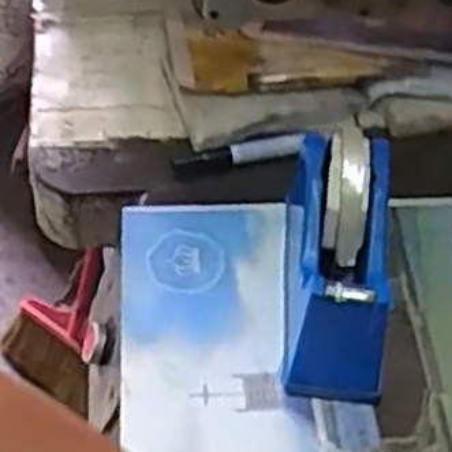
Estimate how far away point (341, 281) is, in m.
0.540
